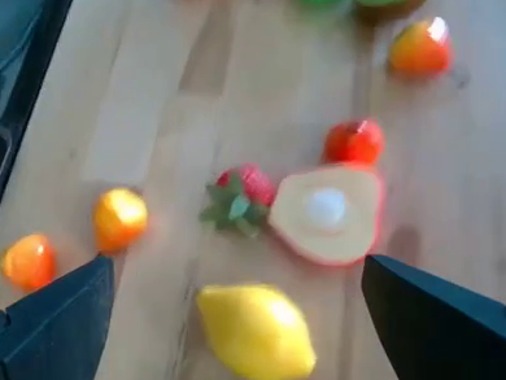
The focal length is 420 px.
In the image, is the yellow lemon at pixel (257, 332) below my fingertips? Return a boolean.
true
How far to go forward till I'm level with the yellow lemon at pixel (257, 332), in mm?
61mm
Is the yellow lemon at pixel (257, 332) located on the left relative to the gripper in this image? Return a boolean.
false
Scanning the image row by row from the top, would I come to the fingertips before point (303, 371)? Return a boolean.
true
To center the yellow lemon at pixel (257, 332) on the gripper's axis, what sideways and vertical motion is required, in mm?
12mm right; 68mm down
